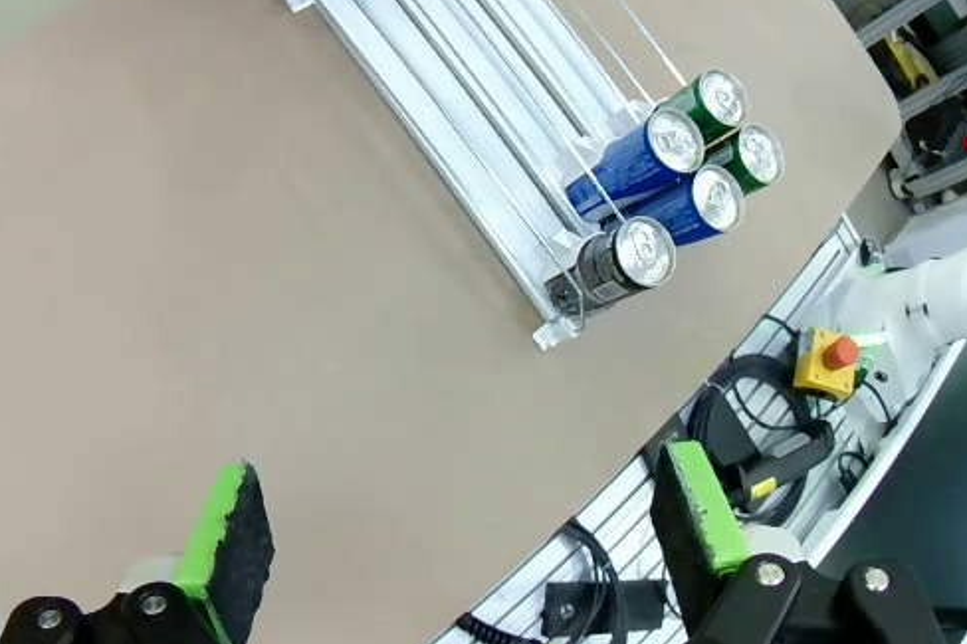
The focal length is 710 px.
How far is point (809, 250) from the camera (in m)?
0.722
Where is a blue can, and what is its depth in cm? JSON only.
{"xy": [664, 149], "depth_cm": 50.3}
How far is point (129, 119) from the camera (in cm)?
53.1
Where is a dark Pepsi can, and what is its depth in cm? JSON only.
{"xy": [704, 205], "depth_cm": 50.2}
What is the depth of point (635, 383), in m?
0.621
